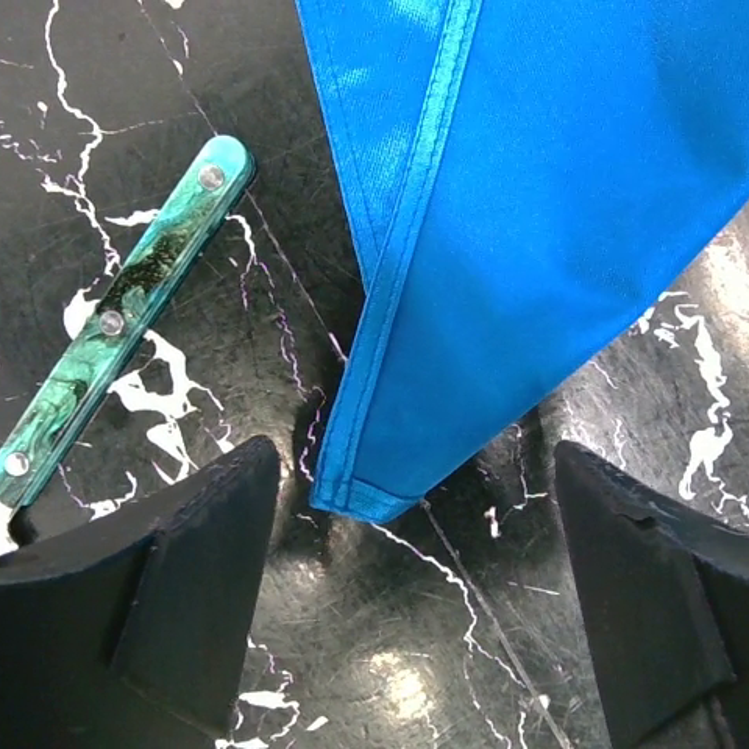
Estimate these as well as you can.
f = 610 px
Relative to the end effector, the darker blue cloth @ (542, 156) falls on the right.
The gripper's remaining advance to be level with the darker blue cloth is 6.5 centimetres.
